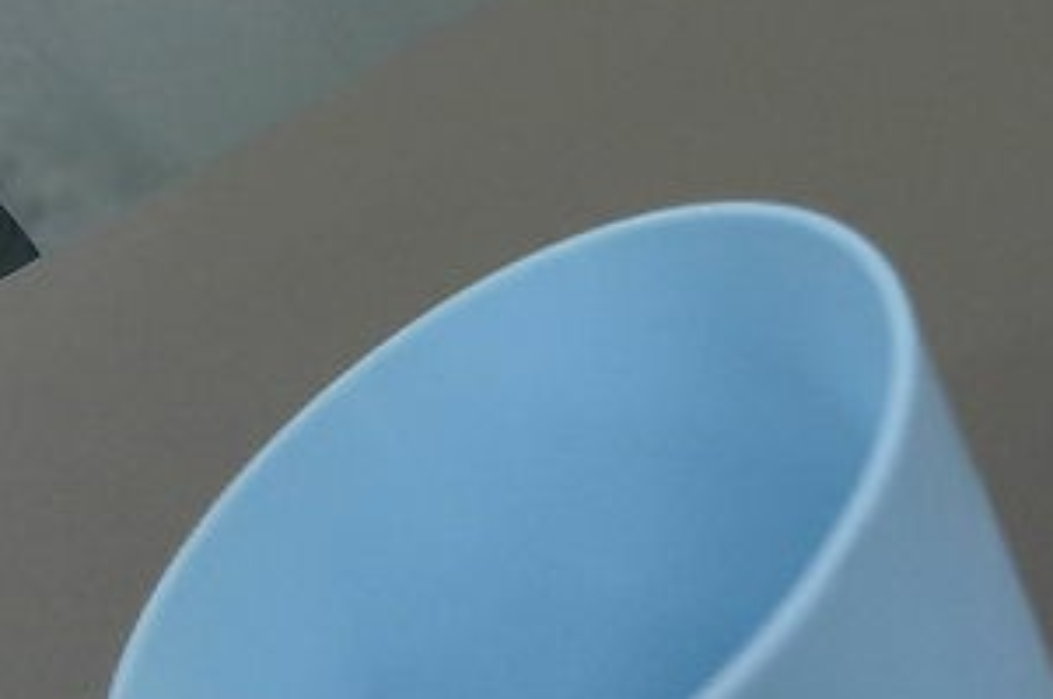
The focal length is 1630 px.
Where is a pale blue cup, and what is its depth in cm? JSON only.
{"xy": [606, 637], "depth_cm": 18.5}
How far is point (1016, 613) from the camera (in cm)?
13.9
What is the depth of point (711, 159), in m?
0.370
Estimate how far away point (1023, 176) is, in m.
0.296
